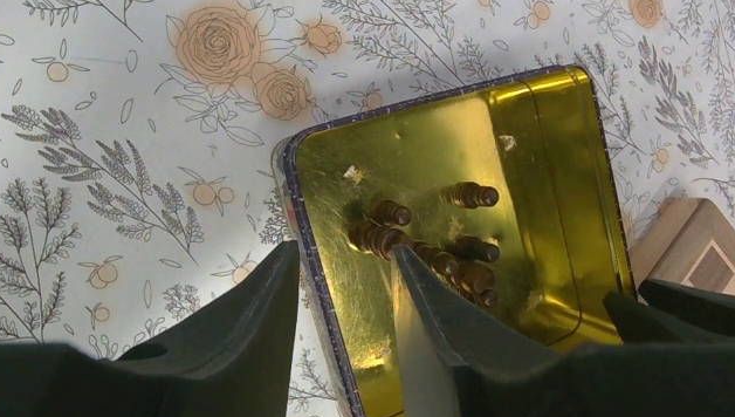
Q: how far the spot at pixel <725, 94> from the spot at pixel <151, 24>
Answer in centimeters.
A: 39.7 cm
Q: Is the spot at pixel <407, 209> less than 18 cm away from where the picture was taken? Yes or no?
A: no
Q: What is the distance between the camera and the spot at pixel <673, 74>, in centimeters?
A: 35.7 cm
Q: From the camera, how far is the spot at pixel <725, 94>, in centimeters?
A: 37.5 cm
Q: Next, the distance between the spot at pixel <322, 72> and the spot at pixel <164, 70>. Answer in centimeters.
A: 8.2 cm
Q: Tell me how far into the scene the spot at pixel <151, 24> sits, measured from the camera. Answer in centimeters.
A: 24.3 cm
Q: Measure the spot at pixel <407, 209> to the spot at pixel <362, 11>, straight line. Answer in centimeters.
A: 11.4 cm
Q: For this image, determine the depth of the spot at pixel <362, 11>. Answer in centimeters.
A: 27.8 cm
